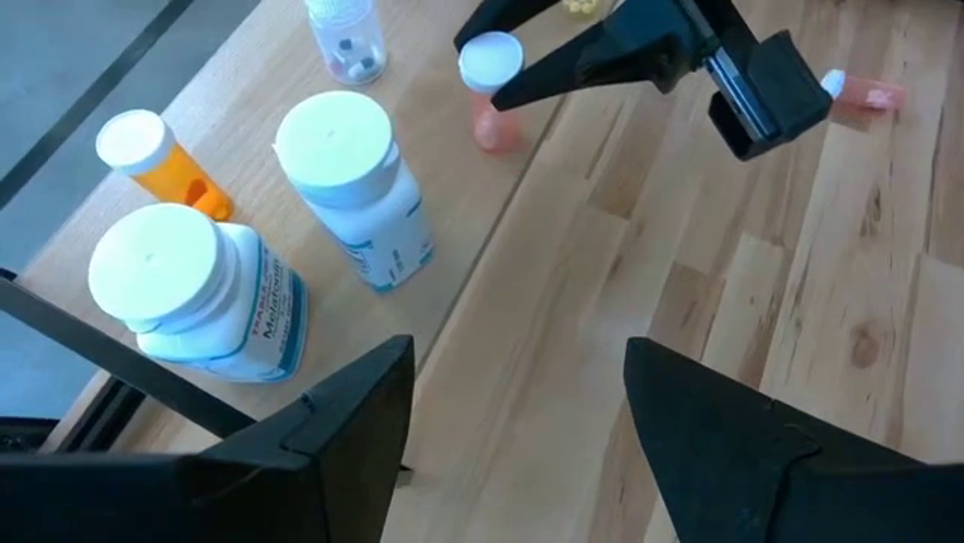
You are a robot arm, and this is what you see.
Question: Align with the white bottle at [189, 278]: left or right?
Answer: left

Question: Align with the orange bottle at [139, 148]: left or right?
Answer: left

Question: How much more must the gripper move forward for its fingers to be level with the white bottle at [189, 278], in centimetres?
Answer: approximately 3.8 centimetres

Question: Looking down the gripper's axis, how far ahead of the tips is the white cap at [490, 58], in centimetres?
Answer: approximately 12.6 centimetres

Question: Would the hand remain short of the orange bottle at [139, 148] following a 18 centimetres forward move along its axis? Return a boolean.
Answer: false

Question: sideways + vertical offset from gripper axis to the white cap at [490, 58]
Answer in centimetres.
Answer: 0.9 centimetres to the left and 7.2 centimetres up

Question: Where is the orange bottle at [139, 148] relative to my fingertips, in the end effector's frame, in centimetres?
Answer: 14.5 centimetres to the left, 3.8 centimetres up and 9.6 centimetres forward

